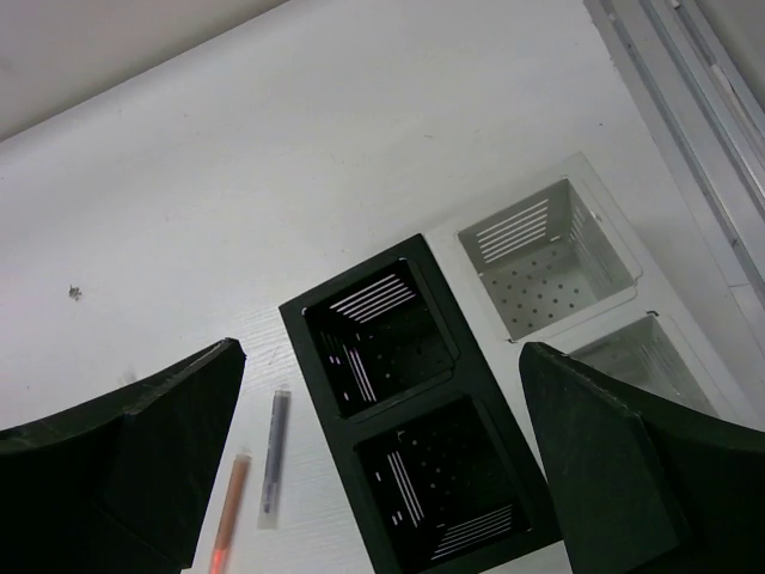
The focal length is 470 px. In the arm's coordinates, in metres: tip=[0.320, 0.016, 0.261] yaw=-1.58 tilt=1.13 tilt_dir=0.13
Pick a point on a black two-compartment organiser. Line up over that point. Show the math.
Black two-compartment organiser: pixel (445, 483)
Spot straight below the gripper: (444, 376)
Error right in the picture: about -0.018 m
Error up in the picture: about -0.075 m
Picture right, in the arm's axes = (cos(yaw), sin(yaw)) = (cos(-1.58), sin(-1.58)) = (-0.009, -1.000)
Picture up, in the arm's axes = (-sin(yaw), cos(yaw)) = (1.000, -0.009)
Move = error right * picture right + error up * picture up = -0.018 * (-0.009, -1.000) + (-0.075) * (1.000, -0.009) = (-0.075, 0.019) m
Target = tip + move = (0.320, 0.016) + (-0.075, 0.019) = (0.245, 0.035) m
Distance to move = sqrt((-0.075)^2 + 0.019^2) = 0.077 m
Already lined up (within 0.02 m)? 0.077 >= 0.02, so no
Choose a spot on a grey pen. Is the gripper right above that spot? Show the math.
Grey pen: pixel (269, 496)
Spot straight below the gripper: (444, 376)
Error right in the picture: about -0.179 m
Error up in the picture: about -0.096 m
Picture right, in the arm's axes = (cos(yaw), sin(yaw)) = (cos(-1.58), sin(-1.58)) = (-0.009, -1.000)
Picture up, in the arm's axes = (-sin(yaw), cos(yaw)) = (1.000, -0.009)
Move = error right * picture right + error up * picture up = -0.179 * (-0.009, -1.000) + (-0.096) * (1.000, -0.009) = (-0.094, 0.180) m
Target = tip + move = (0.320, 0.016) + (-0.094, 0.180) = (0.226, 0.196) m
Distance to move = sqrt((-0.094)^2 + 0.180^2) = 0.203 m
Lined up (within 0.02 m)? 0.203 >= 0.02, so no
